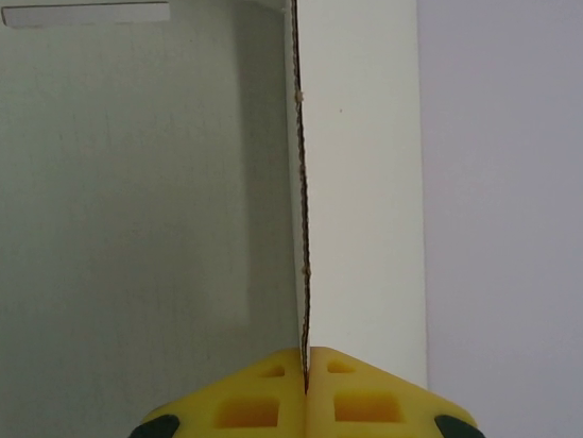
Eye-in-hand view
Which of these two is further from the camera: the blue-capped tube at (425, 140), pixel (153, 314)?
I can't answer that: there isn't a blue-capped tube in the photo.
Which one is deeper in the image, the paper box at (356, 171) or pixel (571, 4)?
Of pixel (571, 4) and the paper box at (356, 171), the one farther from the camera is pixel (571, 4).
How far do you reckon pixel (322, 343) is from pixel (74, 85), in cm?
The distance from pixel (322, 343) to pixel (74, 85) is 22.6 centimeters.
